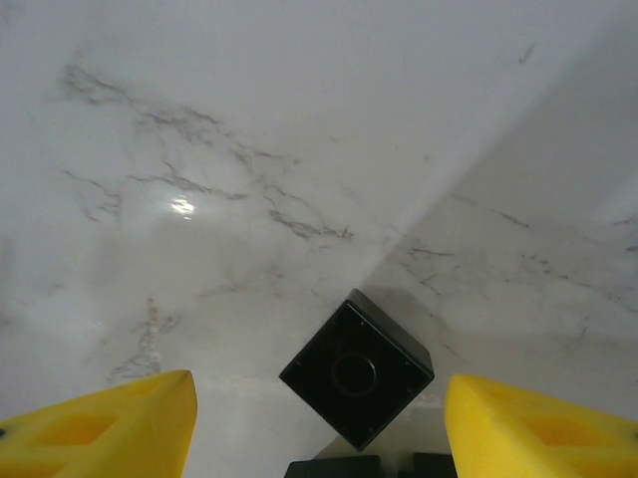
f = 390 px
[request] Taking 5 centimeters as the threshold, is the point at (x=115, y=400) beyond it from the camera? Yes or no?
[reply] yes
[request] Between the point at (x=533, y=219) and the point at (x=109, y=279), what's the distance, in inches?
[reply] distance from the point at (x=533, y=219) to the point at (x=109, y=279) is roughly 5.9 inches
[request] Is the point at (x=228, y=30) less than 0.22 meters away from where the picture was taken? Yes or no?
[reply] yes
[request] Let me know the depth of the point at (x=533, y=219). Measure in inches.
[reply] From the lens, the point at (x=533, y=219) is about 4.7 inches away.
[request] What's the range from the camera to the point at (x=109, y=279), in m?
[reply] Looking through the camera, the point at (x=109, y=279) is about 0.150 meters away.
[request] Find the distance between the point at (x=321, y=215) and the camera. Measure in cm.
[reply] Seen from the camera, the point at (x=321, y=215) lies at a depth of 13.2 centimeters.
